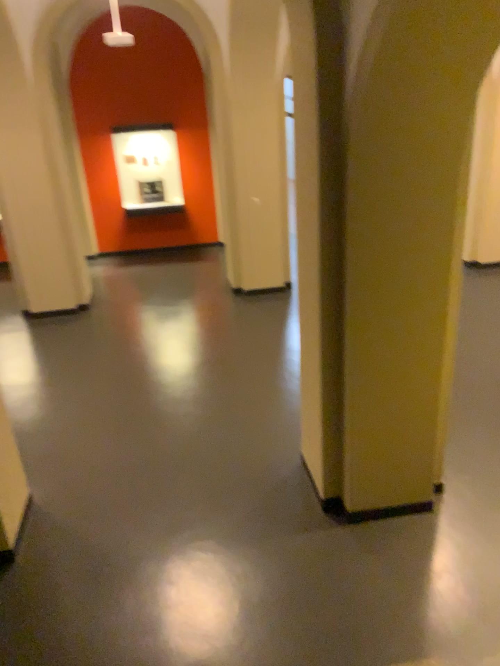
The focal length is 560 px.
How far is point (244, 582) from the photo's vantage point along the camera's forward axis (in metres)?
3.06

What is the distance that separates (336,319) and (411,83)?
1251 mm

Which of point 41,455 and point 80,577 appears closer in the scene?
point 80,577

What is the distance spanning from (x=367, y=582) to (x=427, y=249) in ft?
5.98

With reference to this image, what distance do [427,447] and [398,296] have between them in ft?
3.39

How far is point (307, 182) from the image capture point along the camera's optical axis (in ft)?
9.50

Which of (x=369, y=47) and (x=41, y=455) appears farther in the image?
(x=41, y=455)

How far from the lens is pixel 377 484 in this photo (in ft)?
11.4

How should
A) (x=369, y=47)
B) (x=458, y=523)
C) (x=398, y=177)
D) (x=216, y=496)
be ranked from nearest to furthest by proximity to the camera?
(x=369, y=47) → (x=398, y=177) → (x=458, y=523) → (x=216, y=496)

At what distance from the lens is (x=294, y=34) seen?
270 cm

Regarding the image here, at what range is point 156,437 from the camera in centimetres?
438

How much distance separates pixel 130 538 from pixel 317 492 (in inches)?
47.5

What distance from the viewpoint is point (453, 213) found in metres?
3.00

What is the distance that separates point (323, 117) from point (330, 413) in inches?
66.2

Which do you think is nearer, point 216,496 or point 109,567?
point 109,567

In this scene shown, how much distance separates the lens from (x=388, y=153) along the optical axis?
2635mm

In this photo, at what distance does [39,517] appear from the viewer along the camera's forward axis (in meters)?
3.61

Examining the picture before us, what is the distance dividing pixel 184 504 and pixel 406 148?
254cm

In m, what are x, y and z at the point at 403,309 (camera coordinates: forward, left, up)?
(3.01, -0.84, 0.09)

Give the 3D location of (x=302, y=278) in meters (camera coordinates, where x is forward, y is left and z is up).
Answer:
(3.13, -0.30, 0.27)

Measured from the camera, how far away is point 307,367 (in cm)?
331

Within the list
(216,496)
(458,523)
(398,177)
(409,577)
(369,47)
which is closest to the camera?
(369,47)

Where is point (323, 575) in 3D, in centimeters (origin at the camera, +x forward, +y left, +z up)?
(307, -41, -138)
